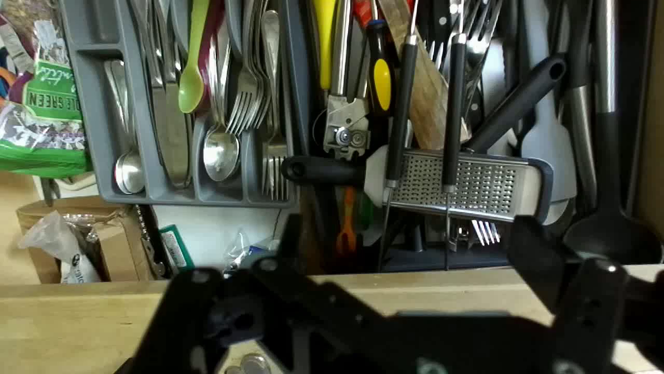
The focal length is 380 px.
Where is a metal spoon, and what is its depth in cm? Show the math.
Pixel: (221, 155)
Endpoints: (221, 25), (221, 181)
Apparent size = 181 − 25 = 156 px
Actual size ≈ 17.6 cm
Depth = focal length × actual size ÷ apparent size = 380 × 17.6 ÷ 156 = 42.9 cm
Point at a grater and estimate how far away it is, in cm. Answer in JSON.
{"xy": [467, 182], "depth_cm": 37.5}
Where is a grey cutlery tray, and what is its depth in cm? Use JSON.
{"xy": [171, 196], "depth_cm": 48.2}
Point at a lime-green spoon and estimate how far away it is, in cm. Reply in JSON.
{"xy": [192, 85], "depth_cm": 44.2}
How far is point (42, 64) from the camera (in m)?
0.41
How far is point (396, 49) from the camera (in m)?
0.38
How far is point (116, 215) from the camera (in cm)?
49.6
